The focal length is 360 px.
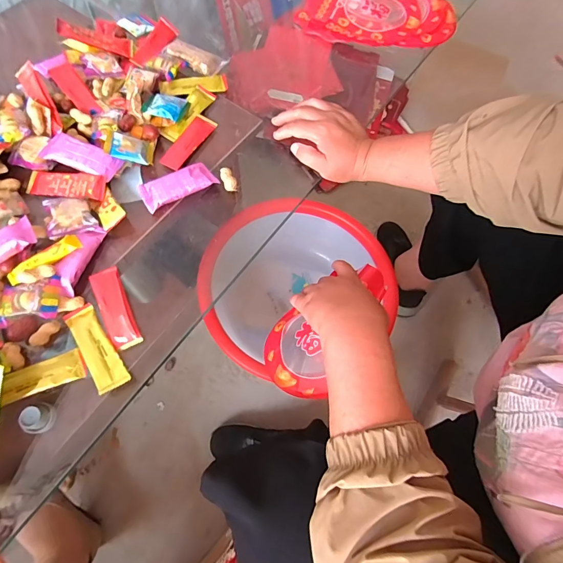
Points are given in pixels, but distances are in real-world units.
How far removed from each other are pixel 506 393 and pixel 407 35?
58.9 centimetres

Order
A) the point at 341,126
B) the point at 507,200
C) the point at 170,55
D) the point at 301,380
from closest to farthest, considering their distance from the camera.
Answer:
the point at 507,200 → the point at 301,380 → the point at 341,126 → the point at 170,55

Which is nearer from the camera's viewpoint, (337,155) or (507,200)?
(507,200)

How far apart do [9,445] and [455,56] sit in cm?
162.5

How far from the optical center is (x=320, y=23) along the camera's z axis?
62.8 cm

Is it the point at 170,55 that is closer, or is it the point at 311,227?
the point at 170,55

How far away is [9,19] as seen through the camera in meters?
0.748

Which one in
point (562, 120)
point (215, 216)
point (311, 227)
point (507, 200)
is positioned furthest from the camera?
point (215, 216)

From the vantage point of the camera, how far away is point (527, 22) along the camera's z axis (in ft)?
4.394

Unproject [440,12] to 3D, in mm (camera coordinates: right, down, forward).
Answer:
(283, -478, 640)

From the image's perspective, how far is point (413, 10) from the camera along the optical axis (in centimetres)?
63.5

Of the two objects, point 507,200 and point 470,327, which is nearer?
point 507,200

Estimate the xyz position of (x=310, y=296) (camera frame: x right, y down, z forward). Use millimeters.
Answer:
(34, 18, 429)

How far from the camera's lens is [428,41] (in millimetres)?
623

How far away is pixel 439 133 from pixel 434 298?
59.4cm

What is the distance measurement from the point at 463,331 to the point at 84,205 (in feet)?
2.870

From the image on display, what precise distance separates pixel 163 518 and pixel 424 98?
135.9cm

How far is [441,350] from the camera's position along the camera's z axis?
88.1 cm

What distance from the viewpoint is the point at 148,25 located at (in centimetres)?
59.9

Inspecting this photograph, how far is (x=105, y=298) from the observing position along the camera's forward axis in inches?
16.49

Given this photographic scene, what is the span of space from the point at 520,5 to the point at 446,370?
1442 mm

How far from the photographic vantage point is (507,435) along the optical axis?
12.30 inches

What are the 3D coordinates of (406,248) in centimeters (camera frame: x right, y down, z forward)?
(31.7, -8.4, 91.1)
